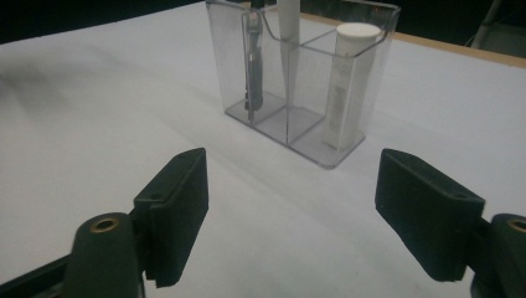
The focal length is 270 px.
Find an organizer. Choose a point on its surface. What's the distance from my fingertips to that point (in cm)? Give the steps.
Where the fingertips would meet: pixel (284, 164), depth ≈ 11.2 cm
Organizer: pixel (300, 87), depth ≈ 17.9 cm
Ahead = object depth - fingertip depth = 17.9 - 11.2 = 6.7 cm
Right of the fingertips ≈ 1.6 cm
Down from the fingertips ≈ -4.7 cm
Distance = sqrt(ahead^2 + right^2 + down^2) = sqrt(6.7^2 + 1.6^2 + (-4.7)^2) = 8.3 cm
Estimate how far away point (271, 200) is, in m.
0.183
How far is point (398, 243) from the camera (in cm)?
15.7
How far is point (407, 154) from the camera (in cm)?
9.0
